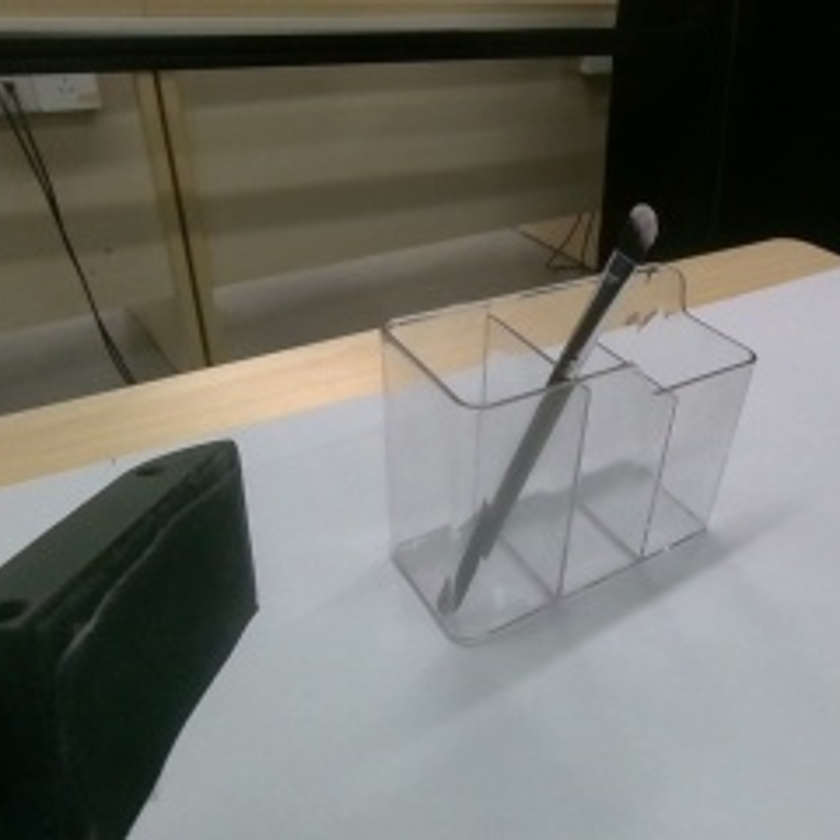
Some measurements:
### How wide does the organizer at pixel (614, 502) measure?
Approx. 131mm

### distance camera the organizer at pixel (614, 502)
Approx. 270mm

